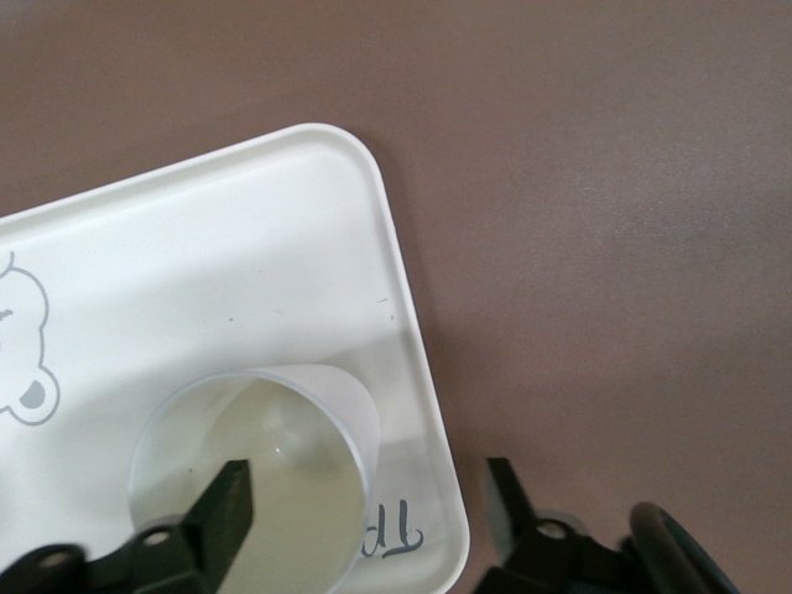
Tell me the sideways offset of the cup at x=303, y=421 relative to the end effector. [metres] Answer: 0.033 metres to the left or so.
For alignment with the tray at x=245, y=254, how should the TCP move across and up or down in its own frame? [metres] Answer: It's 0.062 metres to the left and 0.073 metres up in the gripper's frame.
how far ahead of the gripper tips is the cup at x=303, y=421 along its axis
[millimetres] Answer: About 59 millimetres along the axis.
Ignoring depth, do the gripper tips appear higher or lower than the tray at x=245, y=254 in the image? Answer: In the image, the gripper tips appear lower than the tray at x=245, y=254.
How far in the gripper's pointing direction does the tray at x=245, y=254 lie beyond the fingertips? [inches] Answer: 3.0 inches along the approach axis.
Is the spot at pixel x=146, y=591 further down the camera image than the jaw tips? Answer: Yes.
